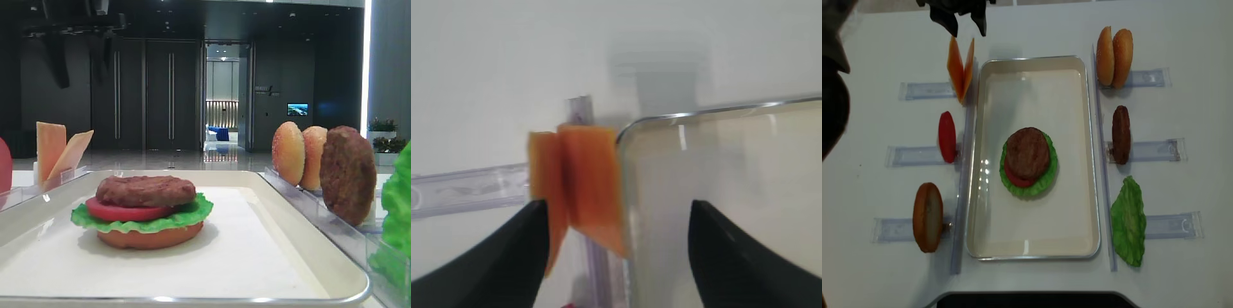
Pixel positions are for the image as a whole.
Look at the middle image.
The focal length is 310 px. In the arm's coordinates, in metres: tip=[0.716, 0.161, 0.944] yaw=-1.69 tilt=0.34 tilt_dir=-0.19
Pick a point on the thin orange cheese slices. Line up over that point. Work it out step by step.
Thin orange cheese slices: at (581, 193)
Going straight down, the gripper lands at: (614, 181)
Error right in the picture ≈ -0.023 m
Error up in the picture ≈ -0.013 m
Picture right, in the arm's axes = (cos(yaw), sin(yaw)) = (cos(-1.69), sin(-1.69)) = (-0.119, -0.993)
Picture up, in the arm's axes = (-sin(yaw), cos(yaw)) = (0.993, -0.119)
Move = error right · picture right + error up · picture up = -0.023 · (-0.119, -0.993) + (-0.013) · (0.993, -0.119) = (-0.010, 0.024) m
New position = tip + move = (0.716, 0.161) + (-0.010, 0.024) = (0.706, 0.185) m
Length of the move = √((-0.010)² + 0.024²) = 0.026 m
Already lined up (within 0.02 m)? 0.026 ≥ 0.02, so no
